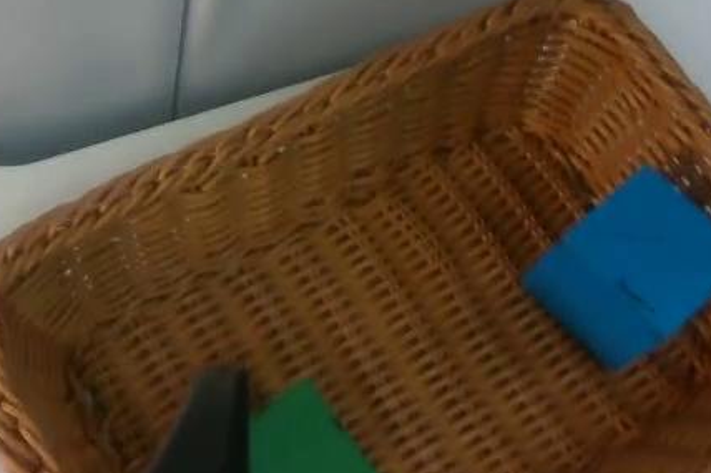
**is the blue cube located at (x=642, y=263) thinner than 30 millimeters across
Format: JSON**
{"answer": false}

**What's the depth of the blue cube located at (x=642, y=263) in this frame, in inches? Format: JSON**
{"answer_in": 14.5}

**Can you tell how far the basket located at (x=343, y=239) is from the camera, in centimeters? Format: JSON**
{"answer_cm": 41.8}

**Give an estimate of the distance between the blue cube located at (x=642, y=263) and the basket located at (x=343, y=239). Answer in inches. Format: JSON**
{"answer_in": 4.4}

